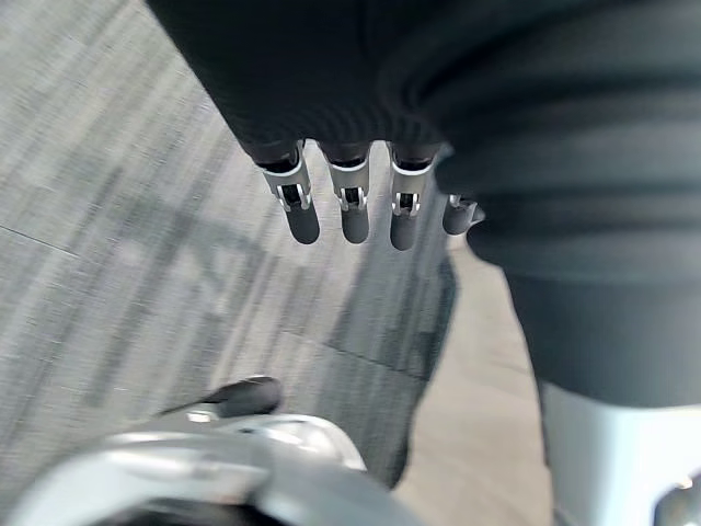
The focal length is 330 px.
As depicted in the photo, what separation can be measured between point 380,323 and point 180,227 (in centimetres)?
38.5

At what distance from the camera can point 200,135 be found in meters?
0.54

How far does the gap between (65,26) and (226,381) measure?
0.58 m

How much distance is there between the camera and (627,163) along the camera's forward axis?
0.04 meters

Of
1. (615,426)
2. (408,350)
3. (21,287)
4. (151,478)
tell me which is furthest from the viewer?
(408,350)

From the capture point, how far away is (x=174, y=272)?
1.688ft

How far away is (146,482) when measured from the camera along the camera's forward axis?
166 millimetres

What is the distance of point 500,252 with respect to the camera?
0.197ft

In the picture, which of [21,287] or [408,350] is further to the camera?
[408,350]

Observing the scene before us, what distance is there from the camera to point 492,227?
0.198ft

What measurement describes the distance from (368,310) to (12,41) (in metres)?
0.67

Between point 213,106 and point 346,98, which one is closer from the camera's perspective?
point 346,98

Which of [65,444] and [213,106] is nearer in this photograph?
[65,444]

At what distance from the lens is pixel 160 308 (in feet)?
1.66

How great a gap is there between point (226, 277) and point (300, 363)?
19.4 centimetres

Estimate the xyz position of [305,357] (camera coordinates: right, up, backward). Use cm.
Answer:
(-9.7, -15.0, -58.6)

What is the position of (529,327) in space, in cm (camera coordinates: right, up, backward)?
(3.3, -1.1, -6.5)

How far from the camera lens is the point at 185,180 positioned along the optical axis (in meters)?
0.53

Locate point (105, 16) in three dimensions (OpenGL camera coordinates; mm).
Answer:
(-384, 387, -495)

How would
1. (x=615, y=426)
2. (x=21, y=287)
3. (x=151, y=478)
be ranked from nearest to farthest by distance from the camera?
(x=615, y=426), (x=151, y=478), (x=21, y=287)

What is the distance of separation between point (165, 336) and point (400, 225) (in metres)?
0.47

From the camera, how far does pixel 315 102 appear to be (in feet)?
0.24

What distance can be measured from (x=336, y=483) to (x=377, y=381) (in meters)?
0.49
